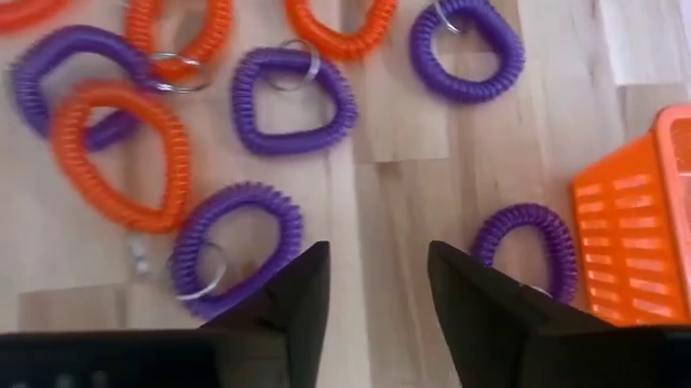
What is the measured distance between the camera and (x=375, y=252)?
0.150 meters

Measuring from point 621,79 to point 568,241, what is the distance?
0.296 feet

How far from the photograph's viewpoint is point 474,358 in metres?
0.076

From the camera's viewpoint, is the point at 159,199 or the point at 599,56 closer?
the point at 159,199

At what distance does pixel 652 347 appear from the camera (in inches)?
1.43

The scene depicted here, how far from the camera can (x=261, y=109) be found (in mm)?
152

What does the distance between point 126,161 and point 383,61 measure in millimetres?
119

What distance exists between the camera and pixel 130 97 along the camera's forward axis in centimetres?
12.8

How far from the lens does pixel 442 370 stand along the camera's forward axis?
0.481 feet

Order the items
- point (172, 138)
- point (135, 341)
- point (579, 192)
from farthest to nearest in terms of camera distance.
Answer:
point (579, 192) → point (172, 138) → point (135, 341)

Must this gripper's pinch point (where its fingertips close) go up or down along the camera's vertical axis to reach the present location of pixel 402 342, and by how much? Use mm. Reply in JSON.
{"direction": "down", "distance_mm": 44}

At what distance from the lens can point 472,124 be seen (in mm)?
161

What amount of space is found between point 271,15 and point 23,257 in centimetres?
14.3

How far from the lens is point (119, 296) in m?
0.138

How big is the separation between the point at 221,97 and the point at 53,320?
4.35 inches

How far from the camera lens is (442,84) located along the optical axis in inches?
6.10

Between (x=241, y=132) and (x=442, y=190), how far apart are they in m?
0.090

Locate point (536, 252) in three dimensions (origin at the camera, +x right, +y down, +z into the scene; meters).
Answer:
(0.083, 0.026, 0.157)

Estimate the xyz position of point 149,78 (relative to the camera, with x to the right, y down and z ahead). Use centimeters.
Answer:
(-7.9, -4.6, 13.6)

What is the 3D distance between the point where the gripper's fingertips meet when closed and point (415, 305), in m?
0.052

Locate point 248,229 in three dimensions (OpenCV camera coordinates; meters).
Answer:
(-0.043, 0.014, 0.146)

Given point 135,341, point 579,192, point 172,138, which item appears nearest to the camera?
point 135,341

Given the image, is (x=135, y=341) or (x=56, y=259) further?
(x=56, y=259)

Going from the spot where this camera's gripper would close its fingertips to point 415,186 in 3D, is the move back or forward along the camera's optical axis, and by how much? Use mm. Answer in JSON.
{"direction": "forward", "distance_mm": 46}

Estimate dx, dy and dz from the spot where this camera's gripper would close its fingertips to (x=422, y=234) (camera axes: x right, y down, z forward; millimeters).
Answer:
(20, -1, 44)

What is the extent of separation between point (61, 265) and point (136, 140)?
0.189 ft
